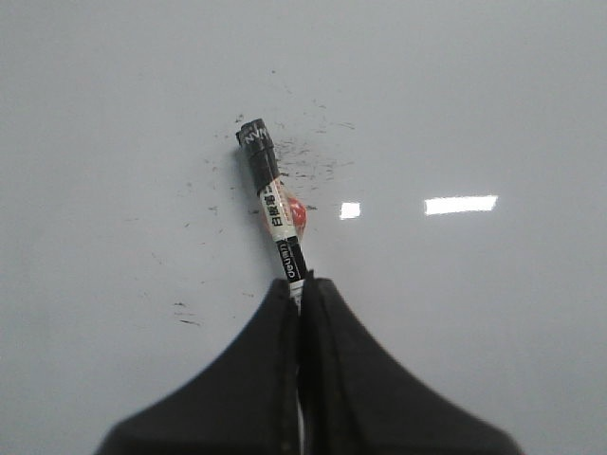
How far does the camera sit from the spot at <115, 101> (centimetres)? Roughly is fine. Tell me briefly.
33 cm.

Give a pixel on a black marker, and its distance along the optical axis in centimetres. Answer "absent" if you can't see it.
<272, 203>, 26 cm

